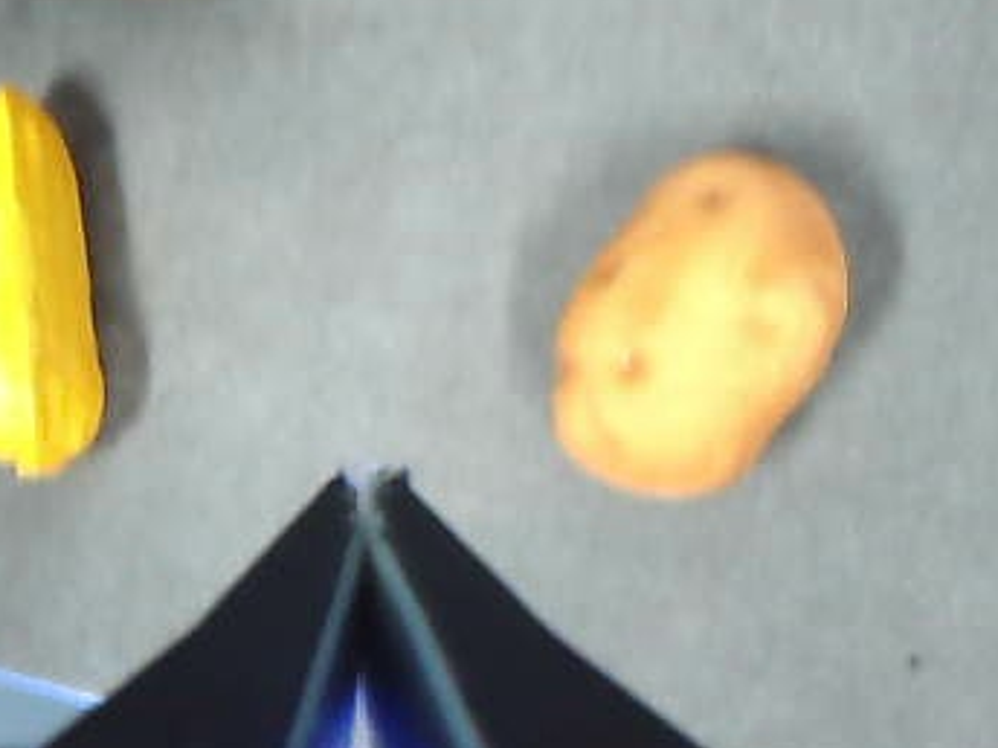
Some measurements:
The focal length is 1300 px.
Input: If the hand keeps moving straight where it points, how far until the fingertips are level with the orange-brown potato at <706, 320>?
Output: 7.0 inches
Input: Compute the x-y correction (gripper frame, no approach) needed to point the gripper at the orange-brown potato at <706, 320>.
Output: right: 3.2 inches, down: 2.3 inches
